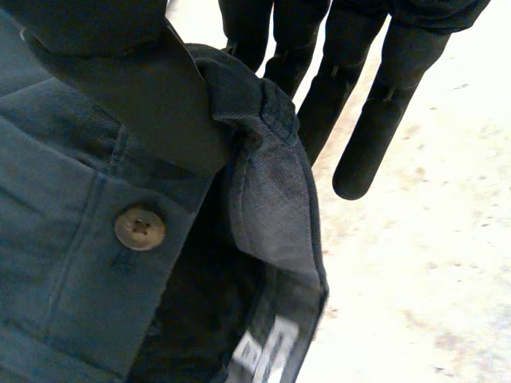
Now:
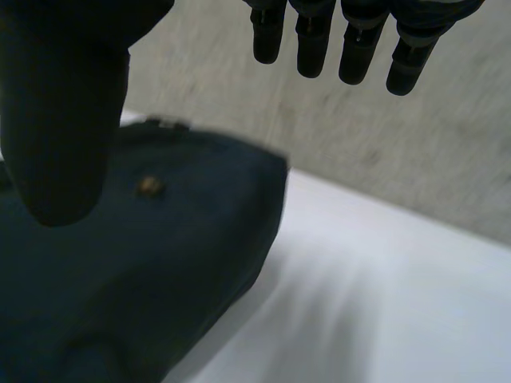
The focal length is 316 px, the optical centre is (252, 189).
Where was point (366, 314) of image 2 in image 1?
out of view
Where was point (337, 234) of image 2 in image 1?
out of view
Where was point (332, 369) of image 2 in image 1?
out of view
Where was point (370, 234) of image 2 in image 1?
out of view
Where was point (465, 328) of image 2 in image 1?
out of view
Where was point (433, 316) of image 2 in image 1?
out of view
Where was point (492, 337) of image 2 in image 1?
out of view
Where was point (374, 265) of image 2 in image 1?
out of view
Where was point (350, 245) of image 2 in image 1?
out of view
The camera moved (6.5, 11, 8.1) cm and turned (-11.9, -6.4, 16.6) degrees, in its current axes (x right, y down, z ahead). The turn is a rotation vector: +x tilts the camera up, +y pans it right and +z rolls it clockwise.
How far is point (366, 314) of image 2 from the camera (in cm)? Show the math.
Same point in image 1: out of view, so can't triangulate
Depth by eye ≈ 27.6 cm
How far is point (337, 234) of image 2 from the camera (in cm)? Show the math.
Same point in image 1: out of view, so can't triangulate
Depth by eye ≈ 41.1 cm
